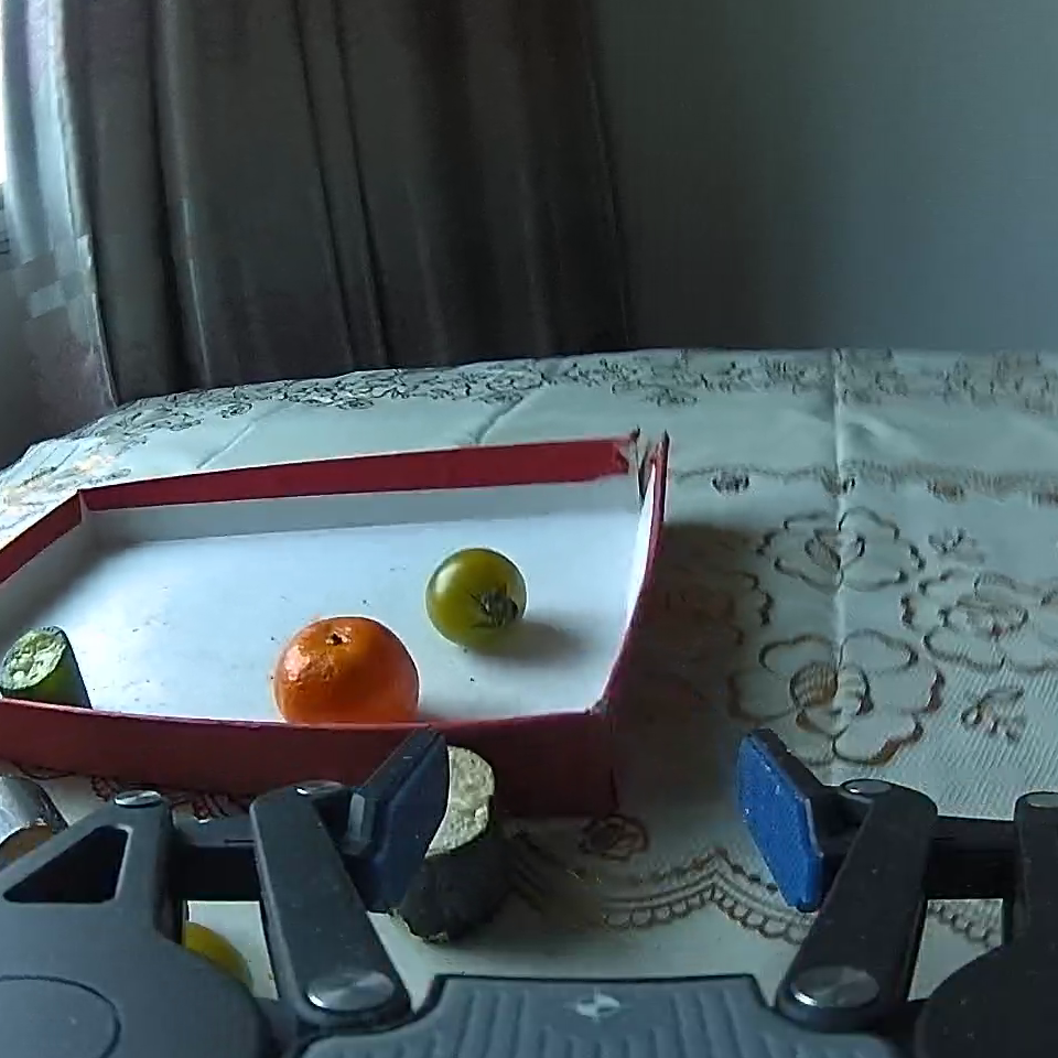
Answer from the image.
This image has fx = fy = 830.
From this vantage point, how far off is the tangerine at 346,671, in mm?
227 mm
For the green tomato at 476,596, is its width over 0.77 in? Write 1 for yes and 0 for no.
1
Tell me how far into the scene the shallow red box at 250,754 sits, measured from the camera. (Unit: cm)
20.8 cm
